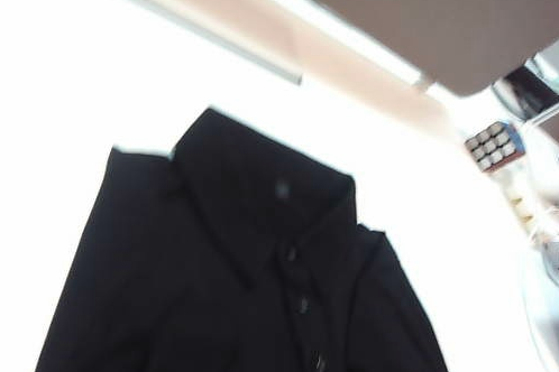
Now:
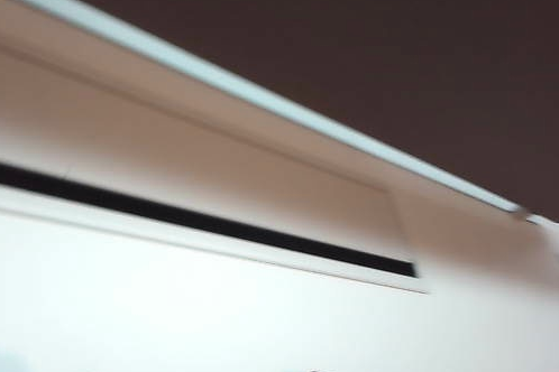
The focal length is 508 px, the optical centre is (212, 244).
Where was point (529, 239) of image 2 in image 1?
[427, 106]
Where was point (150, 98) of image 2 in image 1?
out of view
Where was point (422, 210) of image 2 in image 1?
[318, 48]
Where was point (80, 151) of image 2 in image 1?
out of view
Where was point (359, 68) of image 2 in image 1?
out of view
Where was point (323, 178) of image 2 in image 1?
out of view
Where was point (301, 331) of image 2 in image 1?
[182, 74]
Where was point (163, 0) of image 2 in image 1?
out of view
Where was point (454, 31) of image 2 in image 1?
out of view
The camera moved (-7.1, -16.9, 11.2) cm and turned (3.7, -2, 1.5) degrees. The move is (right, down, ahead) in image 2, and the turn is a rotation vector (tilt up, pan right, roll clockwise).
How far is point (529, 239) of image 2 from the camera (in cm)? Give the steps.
Same point in image 1: (427, 106)
Lens distortion: small
With the camera's turn undone = (427, 106) rotated by (-3.7, 2, -1.5) degrees = (441, 133)
Shift in y = 133 - 239 = -106 px
Pixels from centre = 133 - 244 = -111 px
Depth = (focal length * move down - pixels from centre * move ahead) / shift = (508 * (-16.9) - (-111) * 11.2) / (-106) = (-8585.2 - (-1243.2)) / (-106) = -7342 / (-106) = 69.3 cm
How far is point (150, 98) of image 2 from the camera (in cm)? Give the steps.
Same point in image 1: out of view, so can't triangulate
Depth by eye: about 34.8 cm
